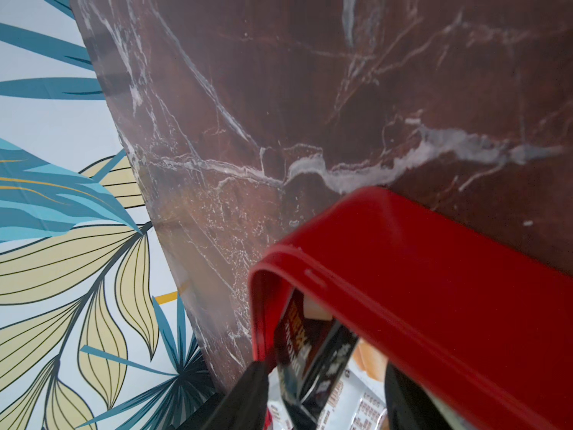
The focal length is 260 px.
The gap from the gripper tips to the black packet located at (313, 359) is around 0.7 cm.
